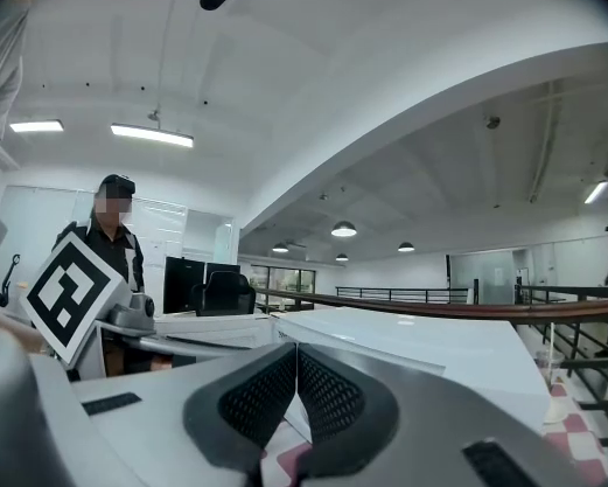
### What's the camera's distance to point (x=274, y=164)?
about 263.3 cm

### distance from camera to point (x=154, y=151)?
about 264.5 cm

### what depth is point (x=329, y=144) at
about 151.4 cm

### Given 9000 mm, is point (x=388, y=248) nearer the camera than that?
yes

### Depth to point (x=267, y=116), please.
about 260.1 cm

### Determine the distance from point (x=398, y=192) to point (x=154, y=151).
about 551.2 cm

